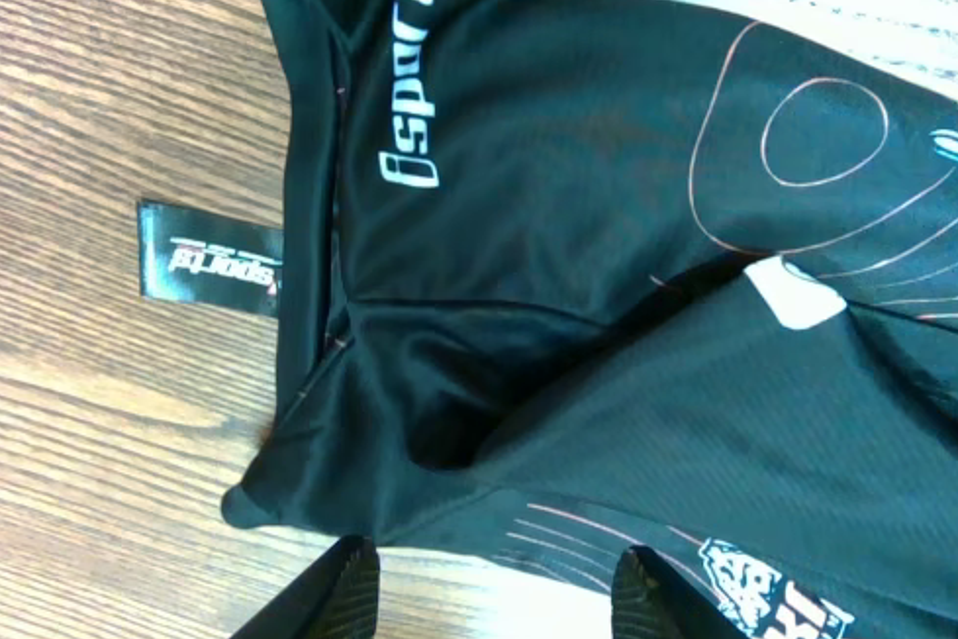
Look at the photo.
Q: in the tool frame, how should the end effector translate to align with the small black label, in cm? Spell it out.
Nine centimetres left / one centimetre up
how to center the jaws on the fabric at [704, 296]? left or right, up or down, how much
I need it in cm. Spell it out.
Five centimetres right / one centimetre up
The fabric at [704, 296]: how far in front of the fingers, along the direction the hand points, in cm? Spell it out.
Eight centimetres
